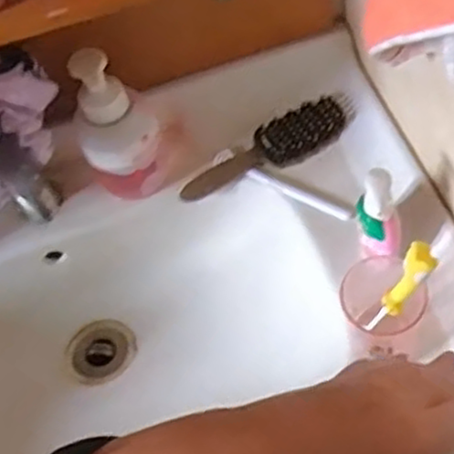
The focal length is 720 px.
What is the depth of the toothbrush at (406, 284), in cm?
64.0
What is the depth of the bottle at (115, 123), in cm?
75.9
